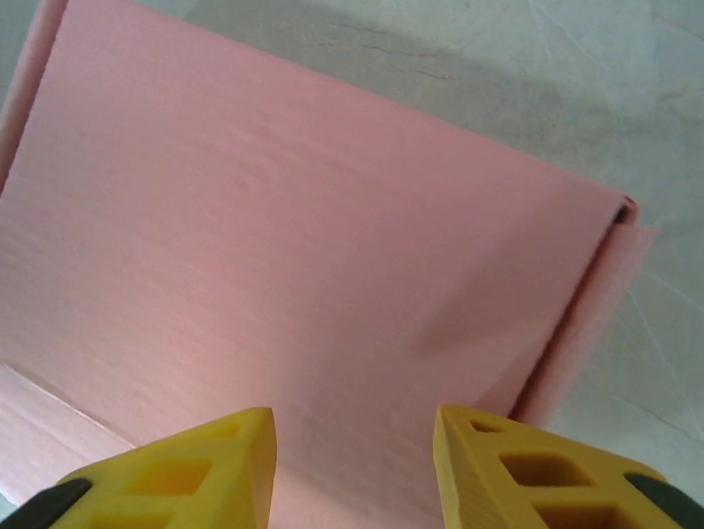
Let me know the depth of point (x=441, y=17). 132 mm
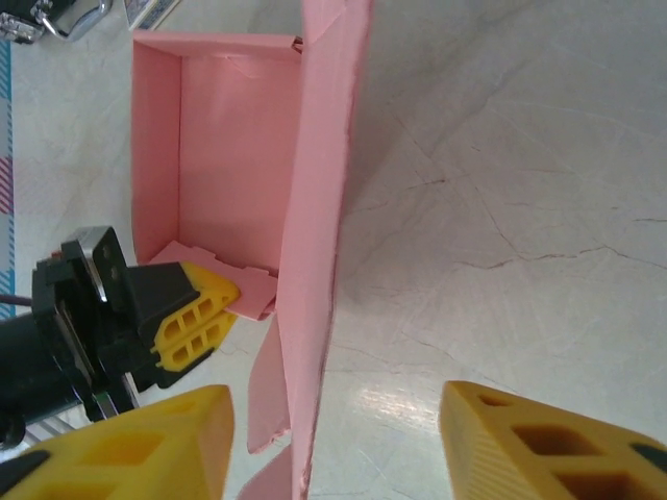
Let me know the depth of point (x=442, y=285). 225 mm
